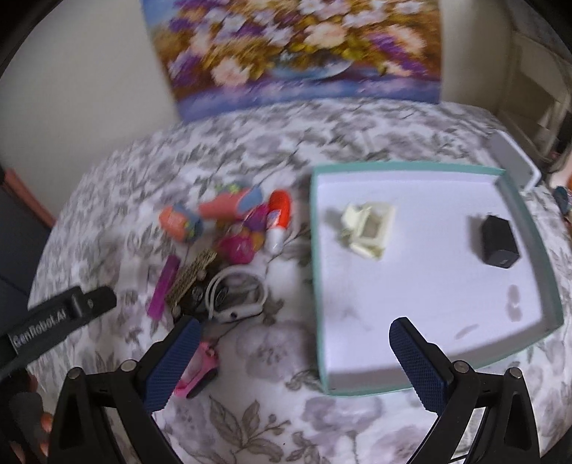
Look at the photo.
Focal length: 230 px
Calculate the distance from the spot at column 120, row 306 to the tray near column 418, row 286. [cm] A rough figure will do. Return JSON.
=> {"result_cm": 36}
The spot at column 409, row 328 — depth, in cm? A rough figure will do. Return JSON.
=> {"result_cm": 9}
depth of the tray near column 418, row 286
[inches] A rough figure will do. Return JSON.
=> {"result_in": 7}
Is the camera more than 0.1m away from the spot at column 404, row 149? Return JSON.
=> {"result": true}
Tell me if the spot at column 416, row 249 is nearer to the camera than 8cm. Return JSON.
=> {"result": false}
